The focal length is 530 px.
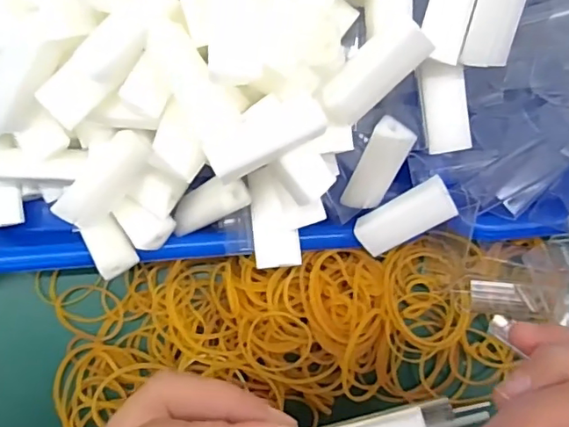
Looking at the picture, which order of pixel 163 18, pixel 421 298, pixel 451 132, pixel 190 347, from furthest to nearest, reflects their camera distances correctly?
pixel 421 298 → pixel 190 347 → pixel 451 132 → pixel 163 18

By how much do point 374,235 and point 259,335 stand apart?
0.075 meters

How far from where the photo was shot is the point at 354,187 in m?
0.251

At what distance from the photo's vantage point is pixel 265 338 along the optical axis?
0.264 metres

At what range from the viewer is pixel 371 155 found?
23.6cm

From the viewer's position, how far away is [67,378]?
0.269 m

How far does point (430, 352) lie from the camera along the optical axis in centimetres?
28.2

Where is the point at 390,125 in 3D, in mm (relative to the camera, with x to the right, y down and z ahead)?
(47, -39, 235)

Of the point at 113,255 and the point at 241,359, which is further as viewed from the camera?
the point at 241,359

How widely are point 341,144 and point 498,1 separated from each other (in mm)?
82

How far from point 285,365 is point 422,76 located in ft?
0.501

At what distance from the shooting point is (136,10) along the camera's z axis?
0.206 meters

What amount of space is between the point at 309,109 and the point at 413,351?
0.153 meters

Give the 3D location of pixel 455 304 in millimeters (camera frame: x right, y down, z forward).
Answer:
(92, 49, 287)

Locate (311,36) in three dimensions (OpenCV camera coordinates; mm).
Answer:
(10, -65, 197)

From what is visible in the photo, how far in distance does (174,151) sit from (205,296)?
10.2 cm

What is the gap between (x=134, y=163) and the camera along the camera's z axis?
0.218 meters

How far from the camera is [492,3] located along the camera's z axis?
8.19 inches

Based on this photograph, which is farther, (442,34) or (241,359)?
(241,359)

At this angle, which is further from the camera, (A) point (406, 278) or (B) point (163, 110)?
(A) point (406, 278)

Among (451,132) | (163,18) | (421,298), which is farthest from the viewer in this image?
(421,298)

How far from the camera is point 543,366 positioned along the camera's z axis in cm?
16.3

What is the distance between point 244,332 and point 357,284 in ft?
0.200
